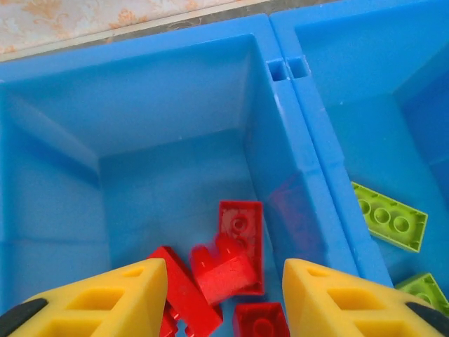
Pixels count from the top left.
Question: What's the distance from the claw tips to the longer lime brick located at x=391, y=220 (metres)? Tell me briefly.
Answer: roughly 0.182 metres

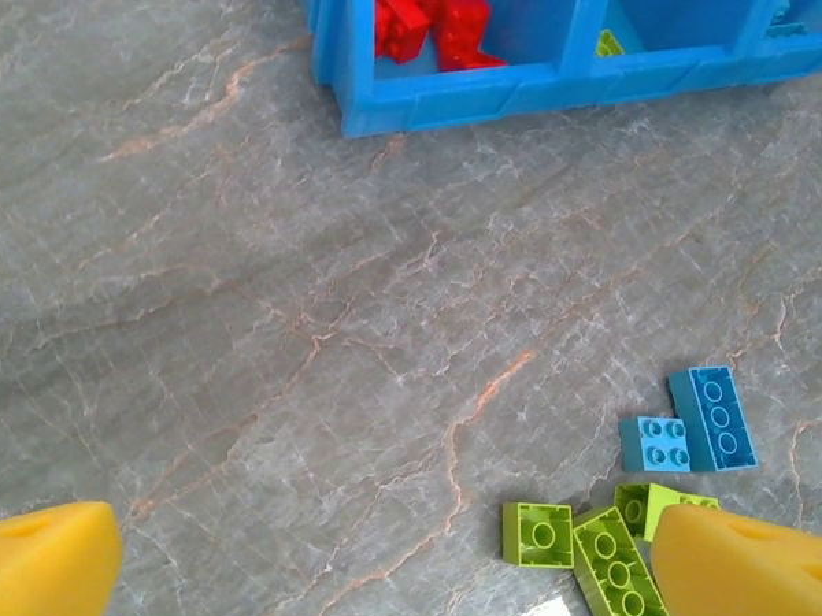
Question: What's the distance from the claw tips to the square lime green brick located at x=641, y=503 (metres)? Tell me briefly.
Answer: roughly 0.263 metres

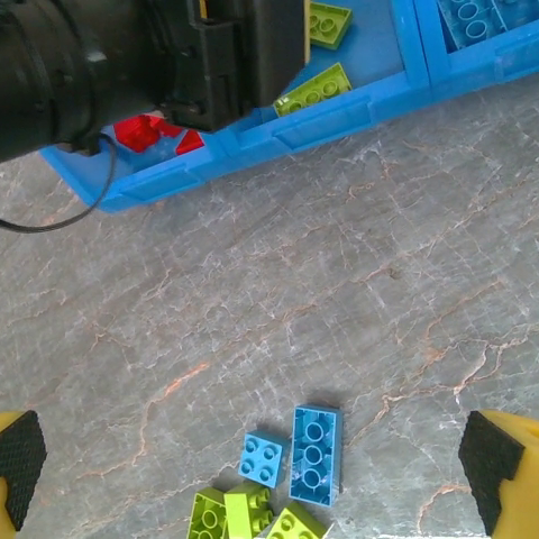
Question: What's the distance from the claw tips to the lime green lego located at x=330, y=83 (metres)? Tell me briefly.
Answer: roughly 0.330 metres

